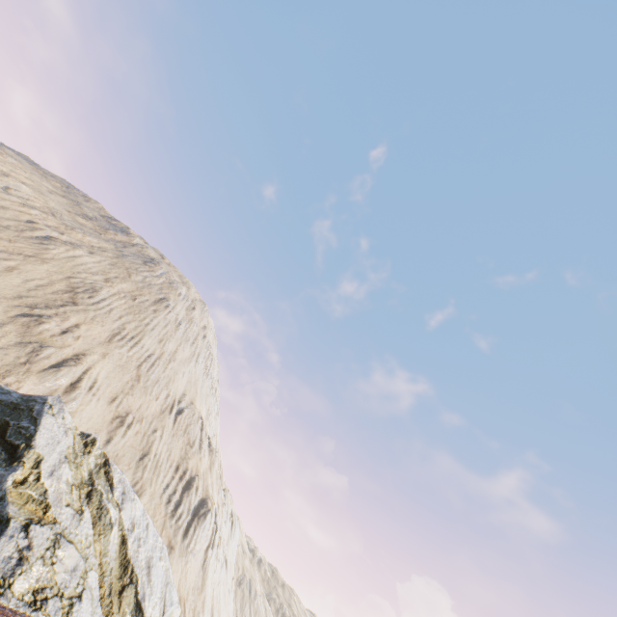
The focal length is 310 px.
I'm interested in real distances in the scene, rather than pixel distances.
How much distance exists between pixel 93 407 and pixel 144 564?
24.0 metres

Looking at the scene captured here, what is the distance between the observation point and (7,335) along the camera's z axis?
27.3 meters

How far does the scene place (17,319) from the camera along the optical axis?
29266 millimetres

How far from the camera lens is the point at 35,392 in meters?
26.6

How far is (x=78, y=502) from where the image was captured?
1260 cm

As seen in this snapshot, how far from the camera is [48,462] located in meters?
12.3

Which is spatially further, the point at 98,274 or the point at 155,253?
the point at 155,253

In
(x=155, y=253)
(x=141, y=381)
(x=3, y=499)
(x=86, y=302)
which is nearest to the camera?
(x=3, y=499)

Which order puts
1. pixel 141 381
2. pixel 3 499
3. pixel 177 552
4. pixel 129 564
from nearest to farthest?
pixel 3 499 → pixel 129 564 → pixel 177 552 → pixel 141 381

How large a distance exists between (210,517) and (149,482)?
34.1ft

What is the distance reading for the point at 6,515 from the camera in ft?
32.7

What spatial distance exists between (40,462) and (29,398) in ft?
11.7

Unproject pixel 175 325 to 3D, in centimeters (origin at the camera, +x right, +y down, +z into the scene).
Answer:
(-2637, 336, 6138)

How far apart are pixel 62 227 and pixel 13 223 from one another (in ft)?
32.1

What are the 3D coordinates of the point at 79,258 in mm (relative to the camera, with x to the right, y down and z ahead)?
(-32749, -7101, 44125)

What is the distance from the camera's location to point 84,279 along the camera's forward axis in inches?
1676

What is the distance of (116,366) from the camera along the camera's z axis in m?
39.5

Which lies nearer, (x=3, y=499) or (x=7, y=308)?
(x=3, y=499)

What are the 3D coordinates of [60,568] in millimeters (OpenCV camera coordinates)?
(-8437, 8830, 10484)

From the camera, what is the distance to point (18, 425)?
12789 mm

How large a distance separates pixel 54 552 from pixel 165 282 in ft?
202

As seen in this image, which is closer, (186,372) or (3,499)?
(3,499)

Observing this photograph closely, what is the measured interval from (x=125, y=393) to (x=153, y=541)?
27981 millimetres
